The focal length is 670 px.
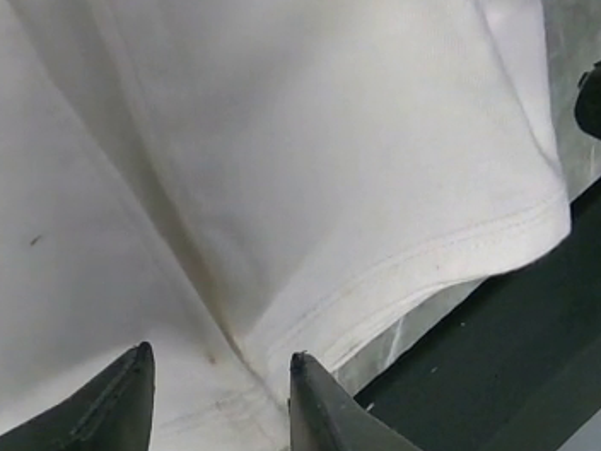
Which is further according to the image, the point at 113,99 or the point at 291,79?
the point at 291,79

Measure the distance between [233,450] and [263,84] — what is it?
0.11 metres

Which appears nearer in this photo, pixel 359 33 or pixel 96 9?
pixel 96 9

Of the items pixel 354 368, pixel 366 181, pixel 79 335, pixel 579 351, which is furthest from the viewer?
pixel 579 351

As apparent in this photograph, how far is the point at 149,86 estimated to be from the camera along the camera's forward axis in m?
0.14

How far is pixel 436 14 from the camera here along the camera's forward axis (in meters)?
0.17

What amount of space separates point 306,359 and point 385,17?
0.08 meters

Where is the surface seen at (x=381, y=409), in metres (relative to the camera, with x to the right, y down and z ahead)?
(0.027, 0.062, 0.224)

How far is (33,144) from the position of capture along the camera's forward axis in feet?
0.43

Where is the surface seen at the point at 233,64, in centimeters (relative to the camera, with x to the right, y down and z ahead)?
(-1.5, -3.5, 14.9)

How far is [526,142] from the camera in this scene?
18.6cm

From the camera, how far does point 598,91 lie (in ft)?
0.42

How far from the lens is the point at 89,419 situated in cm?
9.6

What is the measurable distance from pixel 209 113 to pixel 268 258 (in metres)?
0.04

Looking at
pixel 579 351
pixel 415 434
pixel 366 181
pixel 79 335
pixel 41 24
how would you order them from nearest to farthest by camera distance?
1. pixel 41 24
2. pixel 79 335
3. pixel 366 181
4. pixel 415 434
5. pixel 579 351

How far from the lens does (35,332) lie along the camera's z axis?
0.479ft

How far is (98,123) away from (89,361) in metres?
0.06

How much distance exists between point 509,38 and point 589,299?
0.13 meters

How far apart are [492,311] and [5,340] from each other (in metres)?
0.16

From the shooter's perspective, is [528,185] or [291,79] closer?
[291,79]

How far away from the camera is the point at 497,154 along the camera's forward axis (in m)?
0.19

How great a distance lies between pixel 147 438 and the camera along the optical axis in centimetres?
13.5

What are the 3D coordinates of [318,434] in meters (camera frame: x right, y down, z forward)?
(0.003, 0.030, 0.095)
